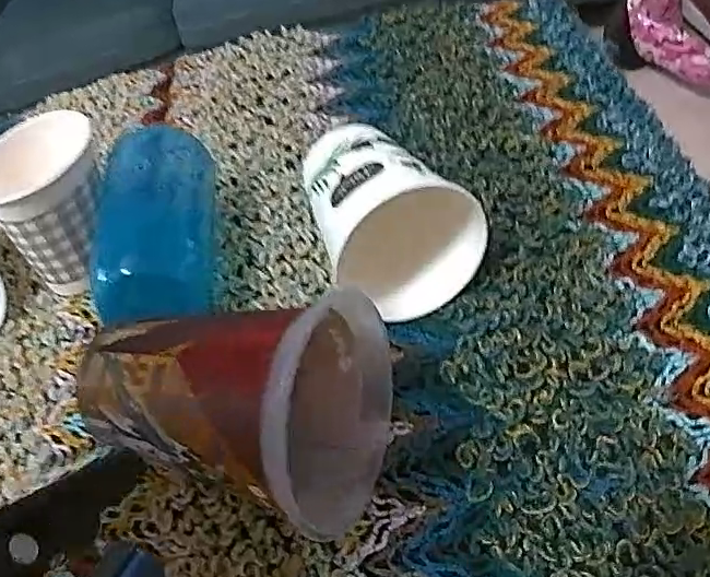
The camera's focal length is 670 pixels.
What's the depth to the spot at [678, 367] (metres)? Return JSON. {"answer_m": 0.272}
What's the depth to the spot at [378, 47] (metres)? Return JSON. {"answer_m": 0.485}
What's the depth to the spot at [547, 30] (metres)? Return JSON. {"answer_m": 0.475}
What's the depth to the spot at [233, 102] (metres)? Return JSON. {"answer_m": 0.463}
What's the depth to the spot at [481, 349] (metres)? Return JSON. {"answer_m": 0.295}
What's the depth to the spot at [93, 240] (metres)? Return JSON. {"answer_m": 0.304}
